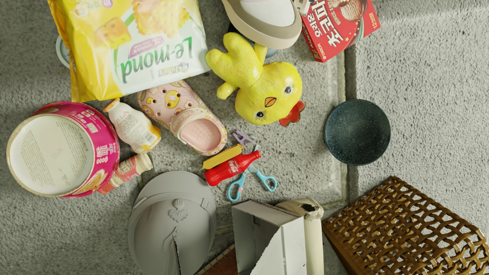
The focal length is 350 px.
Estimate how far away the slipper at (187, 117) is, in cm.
64.6
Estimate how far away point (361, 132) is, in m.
0.706
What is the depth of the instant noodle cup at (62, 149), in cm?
59.7
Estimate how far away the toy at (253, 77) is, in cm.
63.7
